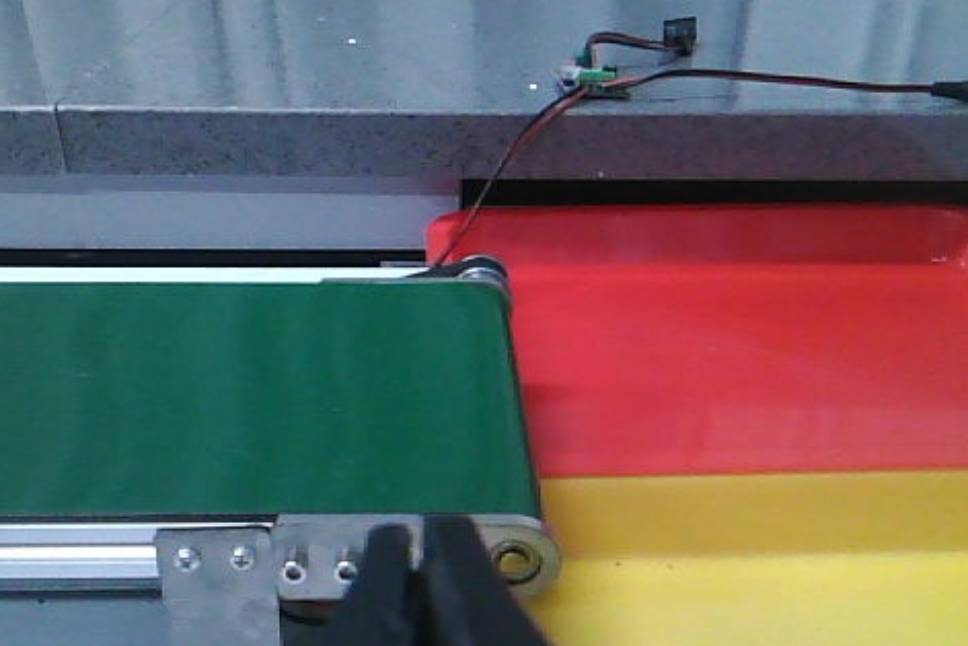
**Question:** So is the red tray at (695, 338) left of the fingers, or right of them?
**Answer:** Pretty sure it's right.

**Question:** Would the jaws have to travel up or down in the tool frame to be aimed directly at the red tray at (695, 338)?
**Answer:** It's down.

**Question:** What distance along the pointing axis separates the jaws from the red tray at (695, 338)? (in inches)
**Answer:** 14.9 in forward.

